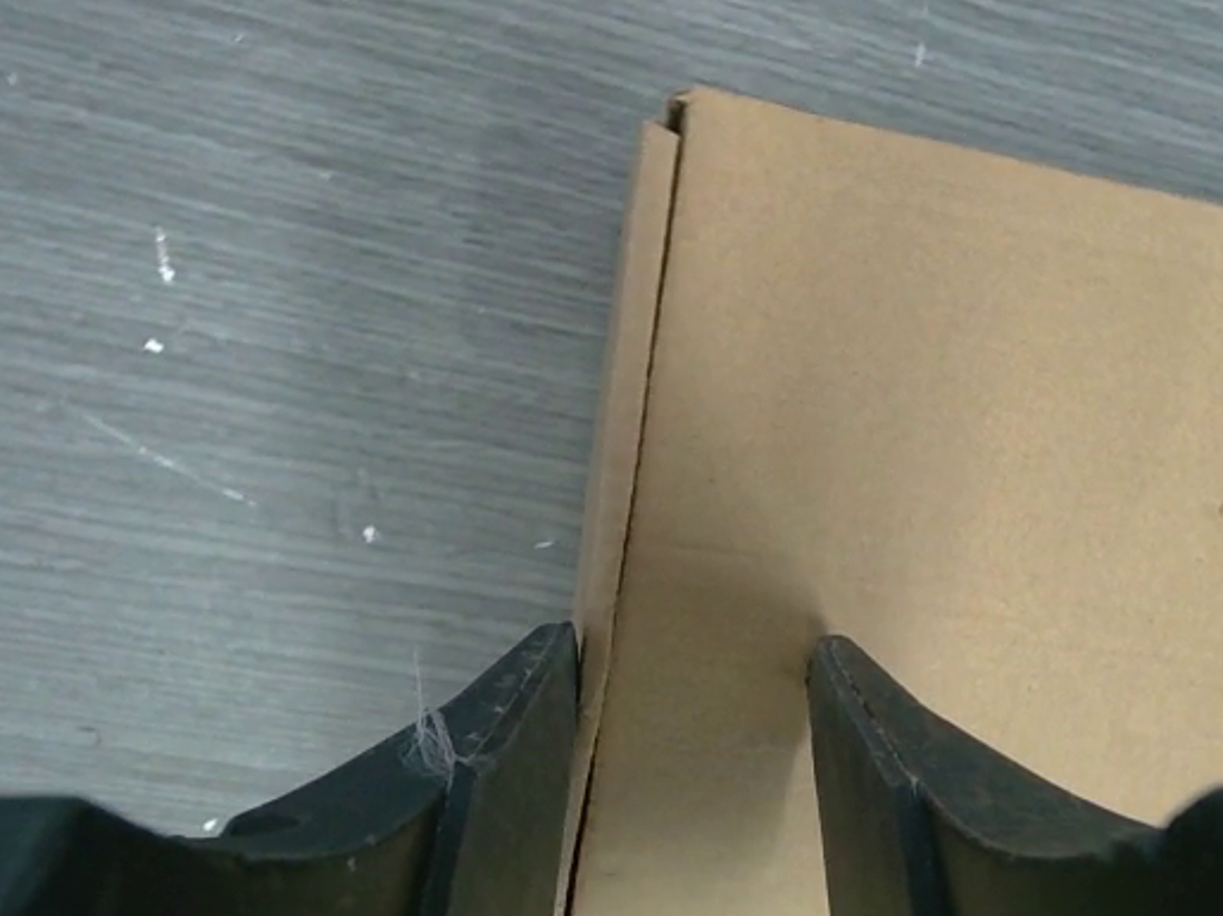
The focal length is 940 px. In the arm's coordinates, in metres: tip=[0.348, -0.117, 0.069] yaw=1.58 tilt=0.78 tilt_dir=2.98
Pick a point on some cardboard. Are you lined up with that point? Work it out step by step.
Cardboard: at (1098, 448)
Going straight down, the gripper lands at: (685, 641)
Error right in the picture ≈ 0.067 m
Error up in the picture ≈ 0.031 m
Picture right, in the arm's axes = (cos(yaw), sin(yaw)) = (cos(1.58), sin(1.58)) = (-0.009, 1.000)
Picture up, in the arm's axes = (-sin(yaw), cos(yaw)) = (-1.000, -0.009)
Move = error right × picture right + error up × picture up = 0.067 × (-0.009, 1.000) + 0.031 × (-1.000, -0.009) = (-0.032, 0.067) m
New position = tip + move = (0.348, -0.117) + (-0.032, 0.067) = (0.316, -0.050) m
Length of the move = √((-0.032)² + 0.067²) = 0.074 m
Lined up (within 0.02 m)? 0.074 ≥ 0.02, so no
